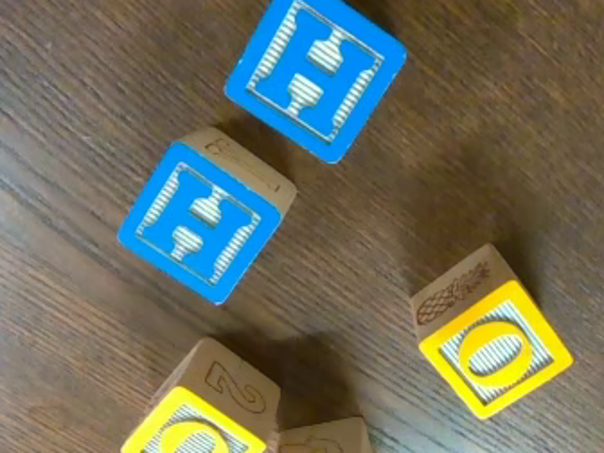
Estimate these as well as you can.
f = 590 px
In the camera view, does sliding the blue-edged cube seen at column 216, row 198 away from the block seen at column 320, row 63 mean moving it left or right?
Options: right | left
left

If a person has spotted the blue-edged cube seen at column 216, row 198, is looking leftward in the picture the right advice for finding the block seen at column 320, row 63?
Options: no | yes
no

